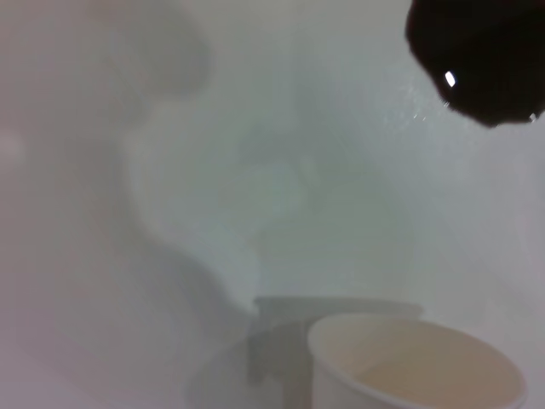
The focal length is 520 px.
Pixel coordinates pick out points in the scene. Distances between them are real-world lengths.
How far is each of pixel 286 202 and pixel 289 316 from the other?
47 mm

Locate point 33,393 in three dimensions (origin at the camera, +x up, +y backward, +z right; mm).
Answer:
(-67, -188, -83)

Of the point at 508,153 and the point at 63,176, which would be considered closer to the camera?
the point at 63,176

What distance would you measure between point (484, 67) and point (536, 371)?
14.1 cm

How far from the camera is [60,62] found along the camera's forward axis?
18.9 cm

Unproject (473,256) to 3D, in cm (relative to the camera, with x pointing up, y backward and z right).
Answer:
(-2.2, -23.3, 9.2)

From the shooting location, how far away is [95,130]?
192 millimetres

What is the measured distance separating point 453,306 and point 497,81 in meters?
0.102

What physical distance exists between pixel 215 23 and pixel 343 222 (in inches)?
3.73

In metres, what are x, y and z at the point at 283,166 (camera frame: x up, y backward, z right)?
(0.016, -0.210, 0.007)

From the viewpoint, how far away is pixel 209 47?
0.202 metres

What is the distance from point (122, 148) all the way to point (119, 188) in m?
0.015

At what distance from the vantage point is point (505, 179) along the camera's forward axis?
0.775 feet

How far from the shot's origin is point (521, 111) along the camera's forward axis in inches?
9.37

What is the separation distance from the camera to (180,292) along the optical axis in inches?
7.89

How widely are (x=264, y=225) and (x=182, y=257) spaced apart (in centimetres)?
3.5

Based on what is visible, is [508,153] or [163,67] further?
[508,153]

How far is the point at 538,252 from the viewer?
24.1cm

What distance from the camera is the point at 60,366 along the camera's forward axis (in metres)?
0.190

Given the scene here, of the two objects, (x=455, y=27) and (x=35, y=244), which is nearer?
(x=35, y=244)

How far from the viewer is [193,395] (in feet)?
0.662
